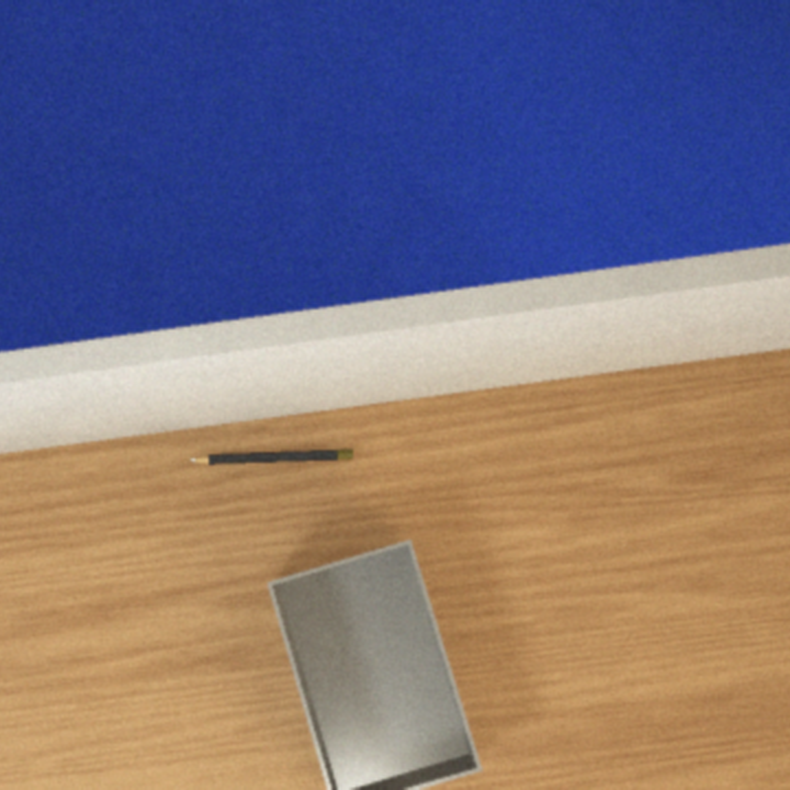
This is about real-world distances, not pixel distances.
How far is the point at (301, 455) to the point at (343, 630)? 16.1 centimeters
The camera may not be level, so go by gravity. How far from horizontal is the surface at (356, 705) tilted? 0°
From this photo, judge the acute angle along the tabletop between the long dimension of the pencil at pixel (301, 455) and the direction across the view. 2°
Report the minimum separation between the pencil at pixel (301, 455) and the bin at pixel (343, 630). 8.4 centimeters
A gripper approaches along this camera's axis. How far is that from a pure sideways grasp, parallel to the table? 82°
